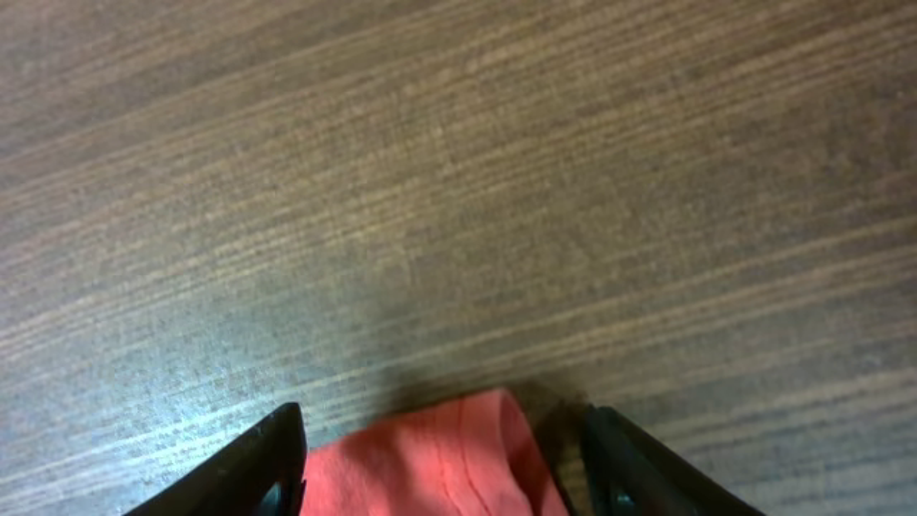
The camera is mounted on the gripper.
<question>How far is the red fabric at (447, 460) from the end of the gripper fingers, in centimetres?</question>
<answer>1.3 centimetres</answer>
